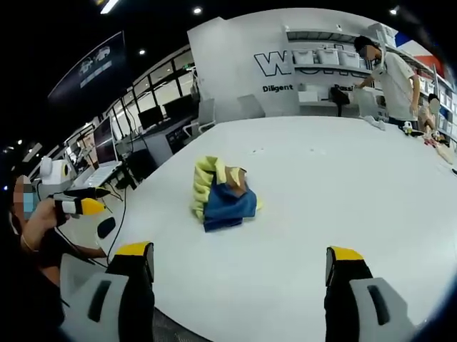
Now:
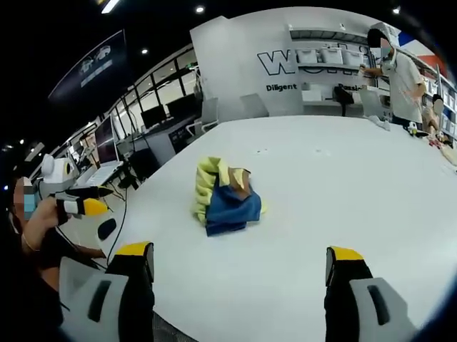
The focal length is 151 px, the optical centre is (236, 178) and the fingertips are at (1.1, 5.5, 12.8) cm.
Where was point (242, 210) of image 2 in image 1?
[238, 207]
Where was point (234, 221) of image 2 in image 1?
[231, 217]
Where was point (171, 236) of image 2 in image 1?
[170, 235]
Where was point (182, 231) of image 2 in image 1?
[180, 228]
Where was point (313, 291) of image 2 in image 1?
[312, 290]
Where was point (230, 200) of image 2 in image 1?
[227, 197]
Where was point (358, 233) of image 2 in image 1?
[352, 230]
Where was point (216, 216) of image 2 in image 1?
[214, 213]
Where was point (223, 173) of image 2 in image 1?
[220, 172]
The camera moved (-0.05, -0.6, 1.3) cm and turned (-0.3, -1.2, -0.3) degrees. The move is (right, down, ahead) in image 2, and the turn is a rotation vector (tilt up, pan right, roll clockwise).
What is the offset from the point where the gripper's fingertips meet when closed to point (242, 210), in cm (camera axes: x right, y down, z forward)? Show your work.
In image 1: (238, 207)
Lens distortion: small
Corrected for the turn = (238, 207) rotated by (0.3, 1.2, 0.3) degrees = (241, 206)
Disparity in y = 206 - 210 = -4 px, too small to triangulate
Estimated depth ≈ 29.9 cm
Right of the camera ≈ 1.1 cm
Down from the camera ≈ 6.5 cm
From the fingertips = (right, down, depth) - fingertips = (1.1, 6.5, 29.9) - (1.1, 5.5, 12.8) = (0.0, 1.0, 17.1) cm
Between the fingers? no
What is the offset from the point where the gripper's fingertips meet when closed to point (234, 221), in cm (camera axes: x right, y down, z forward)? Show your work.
In image 1: (231, 217)
Lens distortion: small
Corrected for the turn = (231, 217) rotated by (0.3, 1.2, 0.3) degrees = (234, 216)
Disparity in y = 216 - 221 = -5 px, too small to triangulate
Estimated depth ≈ 29.7 cm
Right of the camera ≈ -0.5 cm
Down from the camera ≈ 8.8 cm
From the fingertips = (right, down, depth) - fingertips = (-0.5, 8.8, 29.7) - (1.1, 5.5, 12.8) = (-1.6, 3.3, 16.9) cm
Between the fingers? no
